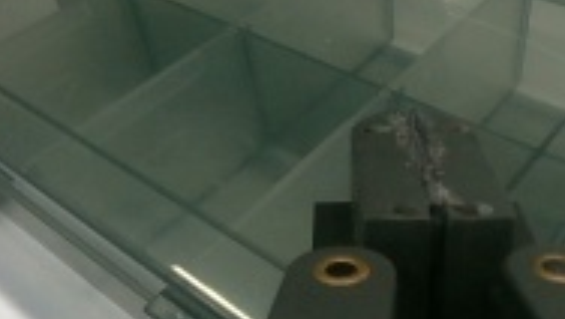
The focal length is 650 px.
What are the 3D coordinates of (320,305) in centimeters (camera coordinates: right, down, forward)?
(0.4, 1.6, 6.9)

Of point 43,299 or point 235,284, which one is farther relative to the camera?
point 43,299

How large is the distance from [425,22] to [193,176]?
9.2 centimetres

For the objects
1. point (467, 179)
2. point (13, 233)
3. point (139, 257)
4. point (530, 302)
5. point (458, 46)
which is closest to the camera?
point (530, 302)

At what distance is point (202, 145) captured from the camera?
6.90 inches

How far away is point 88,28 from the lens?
19.5 cm

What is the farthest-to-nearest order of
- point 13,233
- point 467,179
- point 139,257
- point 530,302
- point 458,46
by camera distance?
1. point 13,233
2. point 458,46
3. point 139,257
4. point 467,179
5. point 530,302

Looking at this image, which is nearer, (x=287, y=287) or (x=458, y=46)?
(x=287, y=287)

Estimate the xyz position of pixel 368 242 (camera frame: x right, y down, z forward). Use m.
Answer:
(0.011, 0.011, 0.085)

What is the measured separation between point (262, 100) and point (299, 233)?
82mm

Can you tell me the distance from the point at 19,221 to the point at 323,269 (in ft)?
0.39

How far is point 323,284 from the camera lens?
0.07 meters

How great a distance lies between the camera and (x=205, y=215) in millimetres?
118

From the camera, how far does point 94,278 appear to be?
15.3cm

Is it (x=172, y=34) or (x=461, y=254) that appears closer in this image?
(x=461, y=254)

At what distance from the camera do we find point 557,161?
0.376 feet

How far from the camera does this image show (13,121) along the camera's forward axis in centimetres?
14.5

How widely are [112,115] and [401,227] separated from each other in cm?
8.7

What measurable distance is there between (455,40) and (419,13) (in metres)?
0.06

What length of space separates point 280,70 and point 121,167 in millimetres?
53

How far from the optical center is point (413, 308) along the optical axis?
8.5 cm

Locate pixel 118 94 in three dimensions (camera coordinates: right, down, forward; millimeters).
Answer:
(-50, -20, 209)

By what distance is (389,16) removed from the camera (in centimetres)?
21.4
